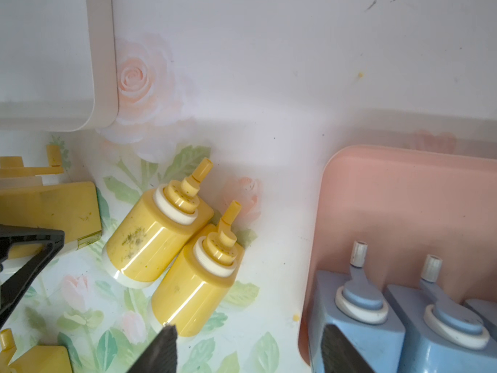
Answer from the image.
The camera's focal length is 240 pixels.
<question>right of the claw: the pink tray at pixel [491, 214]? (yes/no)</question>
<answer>yes</answer>
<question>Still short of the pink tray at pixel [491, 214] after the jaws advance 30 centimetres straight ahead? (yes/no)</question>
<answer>no</answer>
